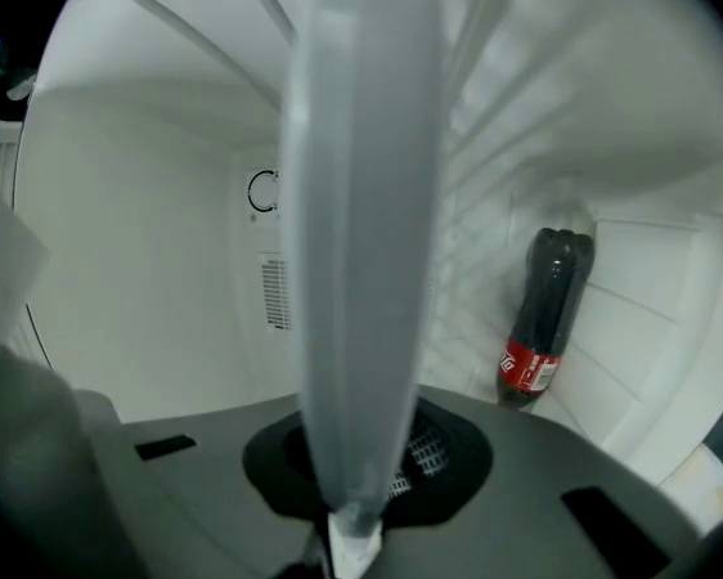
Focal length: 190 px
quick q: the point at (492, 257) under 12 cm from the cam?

no

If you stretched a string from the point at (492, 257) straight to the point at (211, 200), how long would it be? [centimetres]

29.0 cm

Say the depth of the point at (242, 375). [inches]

8.9 in

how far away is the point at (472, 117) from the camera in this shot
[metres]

0.134 m

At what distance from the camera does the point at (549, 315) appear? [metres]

0.134 m

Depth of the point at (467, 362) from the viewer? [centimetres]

21.3 cm

